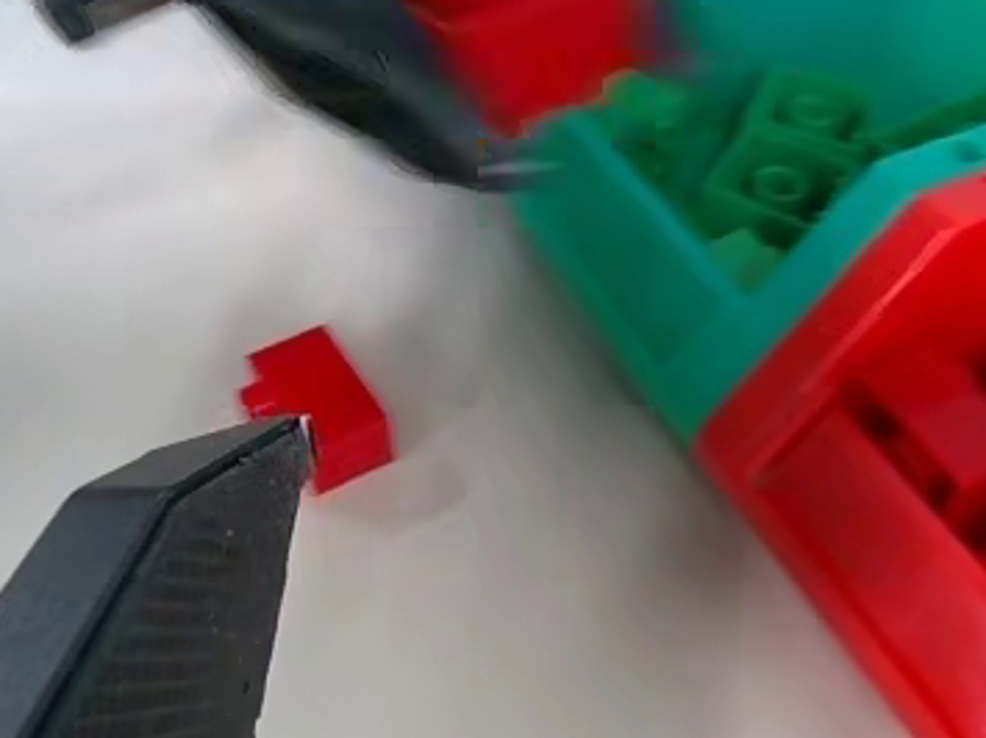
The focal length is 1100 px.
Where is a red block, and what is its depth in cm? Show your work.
Location: (306, 381)
Opposite edges: (271, 348), (359, 472)
Apparent size = √((359 − 271)² + (472 − 348)²) = 152 px
Real size ≈ 3.3 cm
Depth = focal length × real size / apparent size = 1100 × 3.3 / 152 = 23.9 cm
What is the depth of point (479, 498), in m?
0.235
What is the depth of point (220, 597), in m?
0.080
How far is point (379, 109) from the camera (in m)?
0.162
